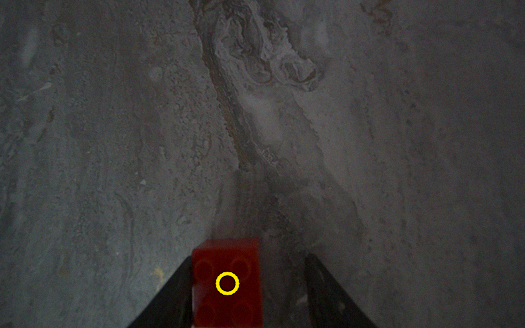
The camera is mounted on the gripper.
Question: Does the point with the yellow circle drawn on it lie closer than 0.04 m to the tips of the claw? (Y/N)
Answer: Y

